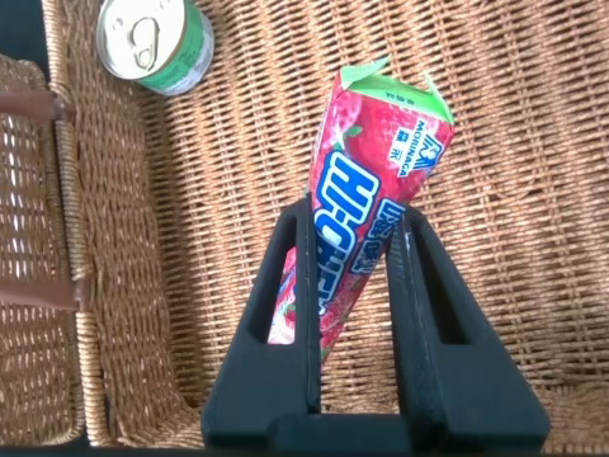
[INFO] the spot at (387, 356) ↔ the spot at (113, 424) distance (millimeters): 148
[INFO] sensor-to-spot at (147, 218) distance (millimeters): 273
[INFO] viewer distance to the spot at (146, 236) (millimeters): 269
